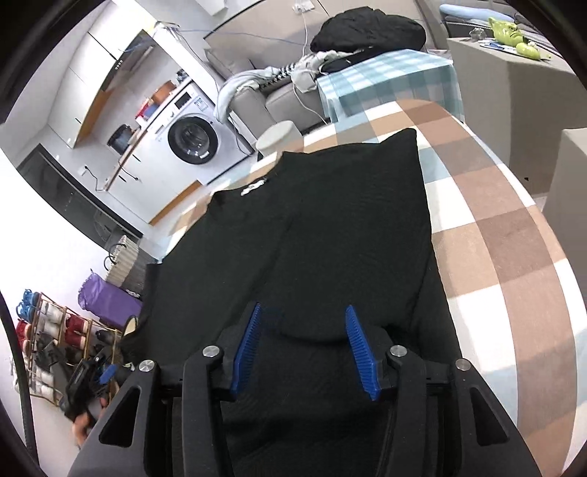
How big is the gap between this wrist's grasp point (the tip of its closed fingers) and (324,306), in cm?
5.3

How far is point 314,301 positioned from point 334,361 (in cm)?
5.5

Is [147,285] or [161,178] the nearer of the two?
[147,285]

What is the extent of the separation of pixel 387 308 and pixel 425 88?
3.203 feet

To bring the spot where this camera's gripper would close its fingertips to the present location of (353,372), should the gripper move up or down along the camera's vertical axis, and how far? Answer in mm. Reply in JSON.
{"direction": "down", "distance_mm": 47}

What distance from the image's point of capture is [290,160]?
1.171 feet

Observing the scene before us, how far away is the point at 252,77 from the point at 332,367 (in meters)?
1.874

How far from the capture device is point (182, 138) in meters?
1.760

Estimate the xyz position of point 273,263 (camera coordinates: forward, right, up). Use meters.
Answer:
(0.238, -0.033, -0.011)

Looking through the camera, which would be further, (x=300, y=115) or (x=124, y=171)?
(x=124, y=171)

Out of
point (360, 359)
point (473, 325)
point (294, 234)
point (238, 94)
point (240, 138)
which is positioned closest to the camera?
point (360, 359)

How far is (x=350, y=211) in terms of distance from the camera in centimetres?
22.2

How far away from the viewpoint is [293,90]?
50.69 inches

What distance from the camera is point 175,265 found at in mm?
361

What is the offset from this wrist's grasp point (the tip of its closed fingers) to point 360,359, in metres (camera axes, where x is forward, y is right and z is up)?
(-0.043, 0.023, -0.009)

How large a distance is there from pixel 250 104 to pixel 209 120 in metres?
0.507

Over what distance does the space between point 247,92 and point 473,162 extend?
1643 millimetres

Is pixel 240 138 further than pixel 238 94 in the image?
Yes

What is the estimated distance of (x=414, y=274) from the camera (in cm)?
15.4

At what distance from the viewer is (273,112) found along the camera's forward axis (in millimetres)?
1424

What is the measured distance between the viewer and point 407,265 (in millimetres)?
161

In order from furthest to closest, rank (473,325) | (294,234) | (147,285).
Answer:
(147,285) > (294,234) > (473,325)

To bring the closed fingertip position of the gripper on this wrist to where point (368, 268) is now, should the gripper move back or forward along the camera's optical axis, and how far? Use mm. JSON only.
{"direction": "forward", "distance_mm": 49}

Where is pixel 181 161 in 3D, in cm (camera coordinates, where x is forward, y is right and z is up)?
(199.2, -131.5, 98.6)

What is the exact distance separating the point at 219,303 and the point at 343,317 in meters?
0.154

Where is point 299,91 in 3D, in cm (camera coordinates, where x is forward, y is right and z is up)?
(128.3, -2.8, 114.6)

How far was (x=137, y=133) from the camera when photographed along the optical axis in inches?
67.30
